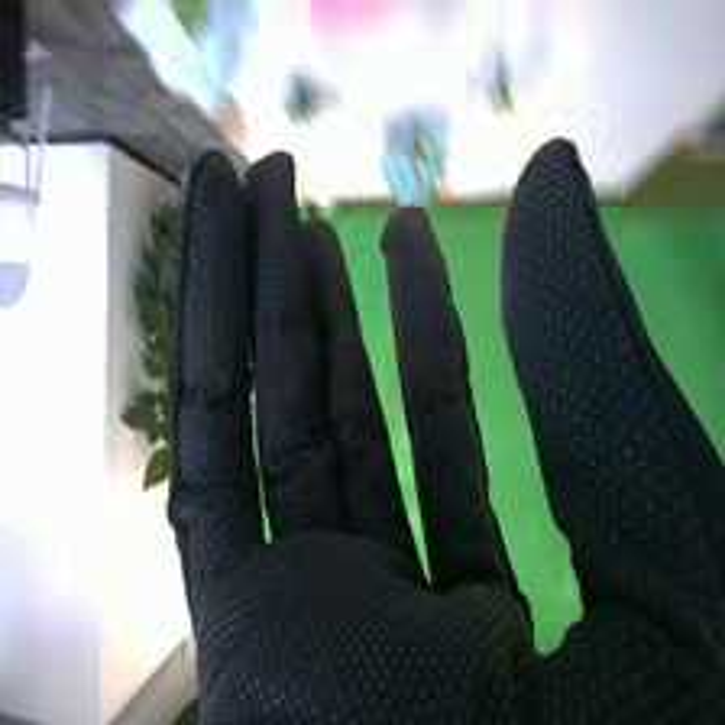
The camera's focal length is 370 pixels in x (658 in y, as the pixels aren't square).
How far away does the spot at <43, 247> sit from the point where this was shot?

Somewhere near 95.2 in.

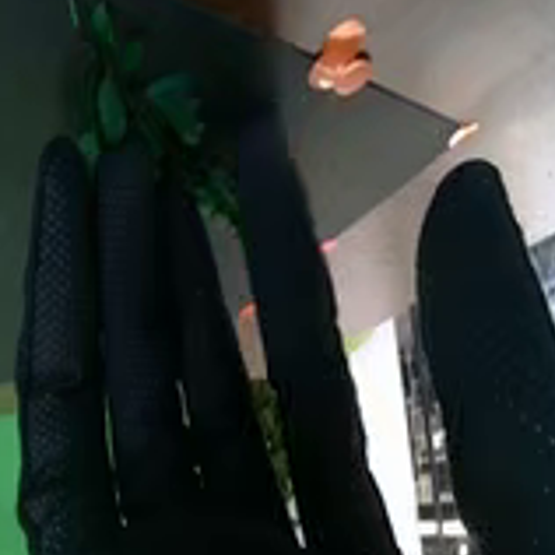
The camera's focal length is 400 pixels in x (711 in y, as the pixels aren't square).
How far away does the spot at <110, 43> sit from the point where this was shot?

Somewhere near 3.9 in.

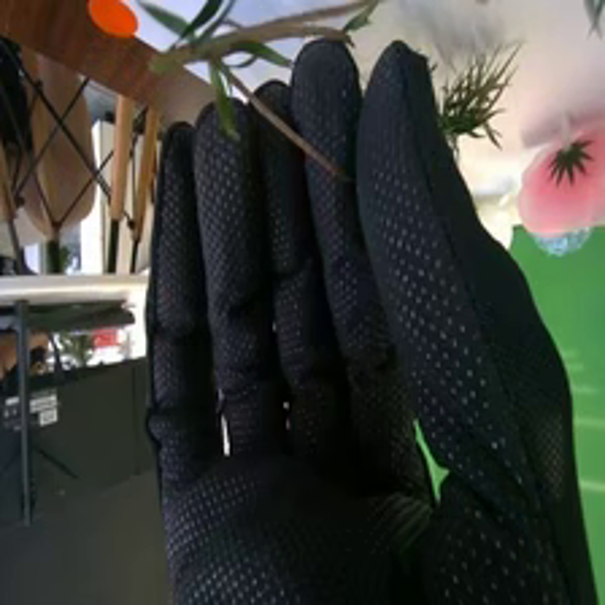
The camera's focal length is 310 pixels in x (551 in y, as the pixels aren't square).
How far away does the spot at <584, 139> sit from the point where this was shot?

Somewhere near 6.3 in.

